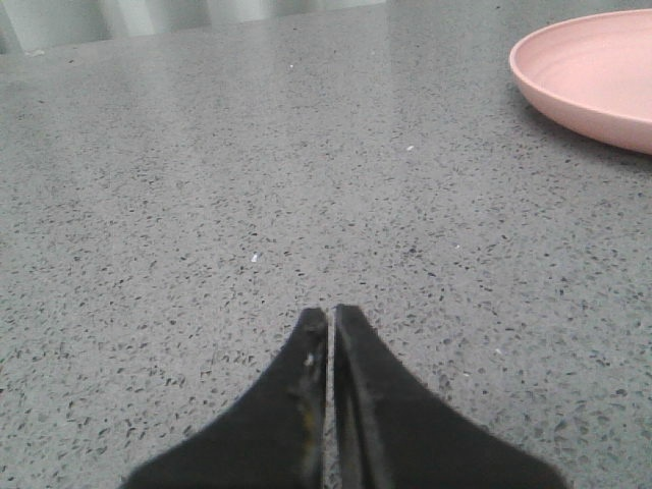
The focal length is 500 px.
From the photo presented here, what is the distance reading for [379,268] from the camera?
0.678 ft

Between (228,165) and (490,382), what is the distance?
0.200 m

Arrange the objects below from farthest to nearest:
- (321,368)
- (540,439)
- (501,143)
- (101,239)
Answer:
1. (501,143)
2. (101,239)
3. (540,439)
4. (321,368)

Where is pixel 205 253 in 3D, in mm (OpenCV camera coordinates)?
(-56, 13, 230)

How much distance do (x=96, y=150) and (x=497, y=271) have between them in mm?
276

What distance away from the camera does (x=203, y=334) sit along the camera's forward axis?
18.8 centimetres

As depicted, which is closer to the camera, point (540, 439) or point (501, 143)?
point (540, 439)

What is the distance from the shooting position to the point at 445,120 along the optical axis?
0.315 metres

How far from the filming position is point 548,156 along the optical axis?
26.3 centimetres

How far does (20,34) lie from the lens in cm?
63.9

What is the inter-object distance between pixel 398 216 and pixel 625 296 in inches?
3.77

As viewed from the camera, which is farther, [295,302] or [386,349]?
[295,302]

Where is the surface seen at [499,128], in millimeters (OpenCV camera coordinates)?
(101, -56, 296)

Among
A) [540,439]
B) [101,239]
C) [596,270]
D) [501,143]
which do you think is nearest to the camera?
[540,439]

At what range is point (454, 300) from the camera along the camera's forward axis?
0.187 metres

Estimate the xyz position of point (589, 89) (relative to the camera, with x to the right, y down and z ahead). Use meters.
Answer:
(0.164, -0.084, 0.317)

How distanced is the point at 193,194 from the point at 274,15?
0.451m

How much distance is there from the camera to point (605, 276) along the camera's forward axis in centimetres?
18.8

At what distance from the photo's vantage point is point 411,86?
372mm

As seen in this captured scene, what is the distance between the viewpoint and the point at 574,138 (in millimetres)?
276

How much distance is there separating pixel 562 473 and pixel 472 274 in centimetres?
7.9

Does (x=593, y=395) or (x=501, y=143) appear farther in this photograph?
(x=501, y=143)

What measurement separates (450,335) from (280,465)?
12.9 cm
